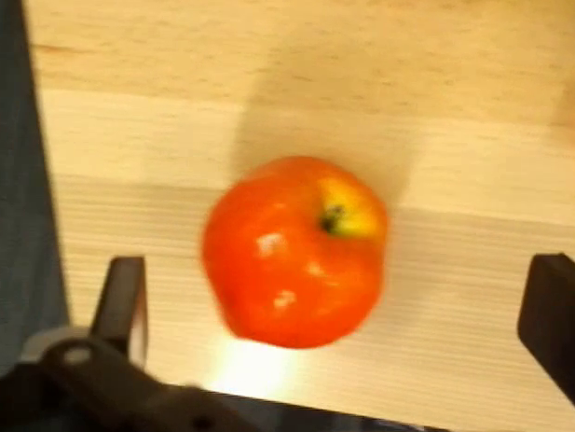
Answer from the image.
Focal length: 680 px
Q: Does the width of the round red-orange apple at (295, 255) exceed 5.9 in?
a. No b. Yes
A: a.
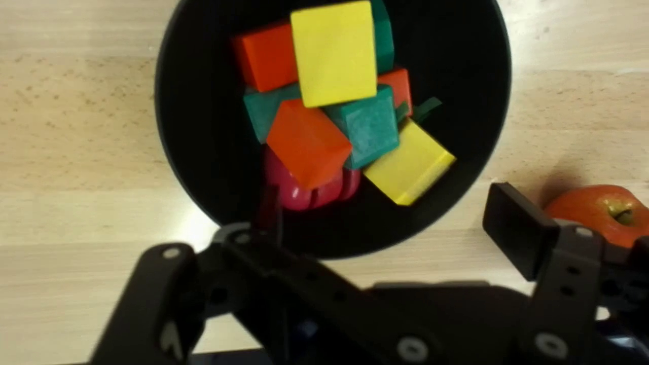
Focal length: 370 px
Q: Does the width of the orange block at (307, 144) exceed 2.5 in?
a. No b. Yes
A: a.
